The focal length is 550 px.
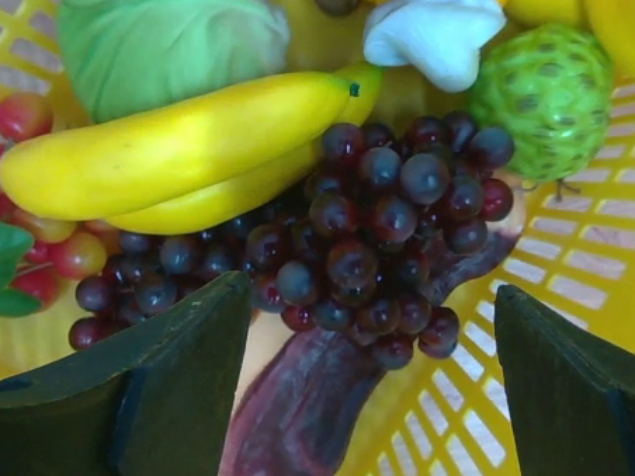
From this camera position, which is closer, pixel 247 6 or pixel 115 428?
pixel 115 428

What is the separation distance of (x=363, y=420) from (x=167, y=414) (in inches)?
9.75

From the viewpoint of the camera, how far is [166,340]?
0.098 meters

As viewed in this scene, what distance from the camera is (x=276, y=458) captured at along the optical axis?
282 millimetres

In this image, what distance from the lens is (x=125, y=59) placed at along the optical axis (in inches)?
8.92

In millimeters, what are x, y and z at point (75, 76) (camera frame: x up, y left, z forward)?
(70, 104, 244)

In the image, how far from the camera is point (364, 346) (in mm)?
280

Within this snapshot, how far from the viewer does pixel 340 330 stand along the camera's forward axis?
9.49 inches

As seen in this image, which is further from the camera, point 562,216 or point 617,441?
point 562,216

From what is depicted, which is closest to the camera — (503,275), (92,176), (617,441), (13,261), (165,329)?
(617,441)

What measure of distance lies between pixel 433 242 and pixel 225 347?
0.135 m

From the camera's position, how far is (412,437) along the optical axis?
0.956 ft

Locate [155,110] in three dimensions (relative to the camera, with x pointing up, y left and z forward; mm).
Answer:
(50, 63, 219)

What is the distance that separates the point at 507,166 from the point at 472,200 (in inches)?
2.23

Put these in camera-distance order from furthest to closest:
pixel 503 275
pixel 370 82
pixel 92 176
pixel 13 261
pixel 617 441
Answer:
1. pixel 503 275
2. pixel 13 261
3. pixel 370 82
4. pixel 92 176
5. pixel 617 441

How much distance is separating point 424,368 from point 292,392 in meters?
0.084

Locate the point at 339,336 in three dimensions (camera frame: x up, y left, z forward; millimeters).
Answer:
(-50, -11, 280)

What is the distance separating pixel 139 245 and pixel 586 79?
22.5 centimetres

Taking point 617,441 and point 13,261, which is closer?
point 617,441

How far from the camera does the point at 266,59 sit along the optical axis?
23.7cm

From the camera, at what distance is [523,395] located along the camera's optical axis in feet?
0.376

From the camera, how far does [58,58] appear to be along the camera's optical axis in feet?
0.915

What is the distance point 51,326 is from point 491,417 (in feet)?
0.772
